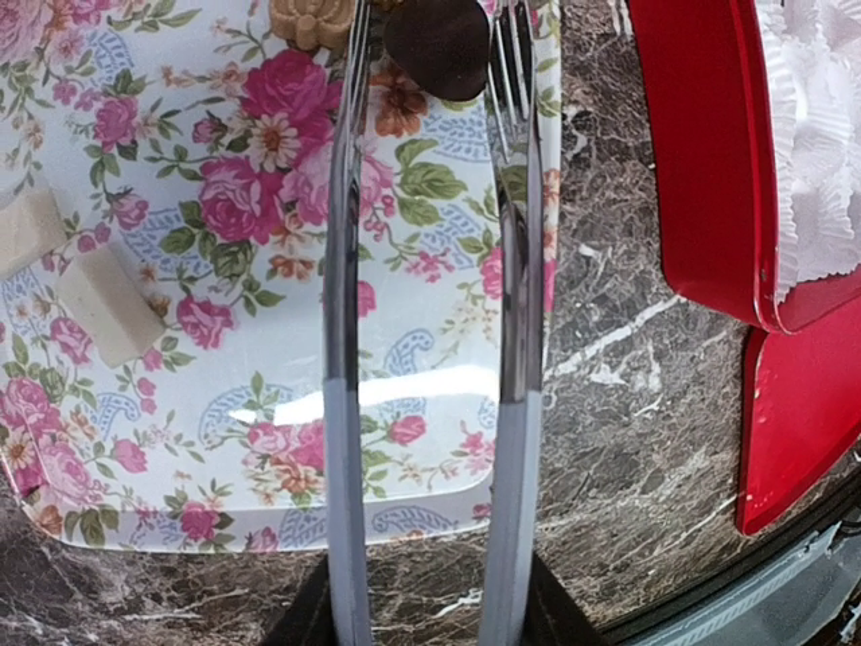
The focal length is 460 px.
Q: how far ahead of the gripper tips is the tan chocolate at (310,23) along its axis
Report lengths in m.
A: Around 0.070 m
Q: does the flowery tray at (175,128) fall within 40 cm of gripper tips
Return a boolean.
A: True
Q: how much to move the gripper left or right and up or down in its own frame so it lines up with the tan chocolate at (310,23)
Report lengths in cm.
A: Left 3.3 cm, up 12.0 cm
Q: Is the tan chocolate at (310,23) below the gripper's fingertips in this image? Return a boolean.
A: False
